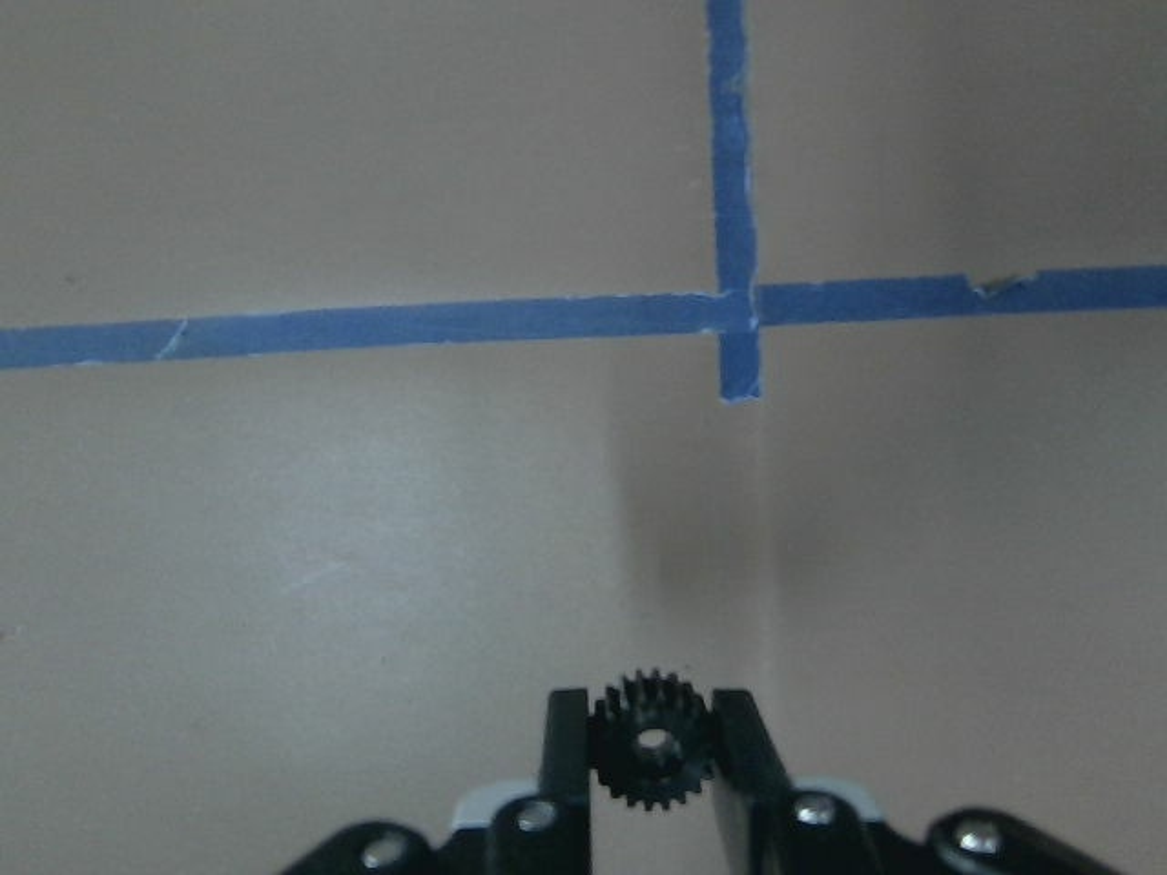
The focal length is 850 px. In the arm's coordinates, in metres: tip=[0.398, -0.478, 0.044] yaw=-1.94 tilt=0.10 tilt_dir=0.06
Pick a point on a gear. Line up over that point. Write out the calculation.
Gear: at (650, 728)
Spot straight below the gripper: (649, 742)
Error right in the picture ≈ 0.000 m
Error up in the picture ≈ 0.006 m
Picture right, in the arm's axes = (cos(yaw), sin(yaw)) = (cos(-1.94), sin(-1.94)) = (-0.361, -0.933)
Picture up, in the arm's axes = (-sin(yaw), cos(yaw)) = (0.933, -0.361)
Move = error right × picture right + error up × picture up = 0.000 × (-0.361, -0.933) + 0.006 × (0.933, -0.361) = (0.006, -0.002) m
Goal = tip + move = (0.398, -0.478) + (0.006, -0.002) = (0.404, -0.480) m
Distance to move = √(0.006² + (-0.002)²) = 0.006 m
Lined up before the move (within 0.02 m)? 0.006 < 0.02, so yes
